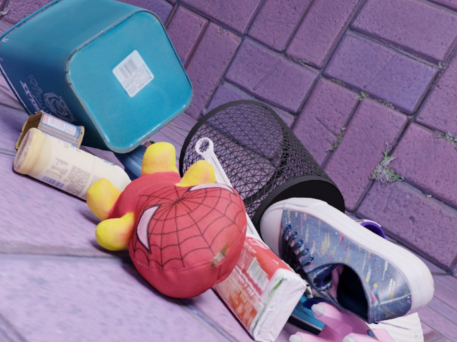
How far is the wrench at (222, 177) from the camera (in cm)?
91.2
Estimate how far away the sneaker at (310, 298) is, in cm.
82.6
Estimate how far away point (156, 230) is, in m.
0.592
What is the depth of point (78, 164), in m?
0.724
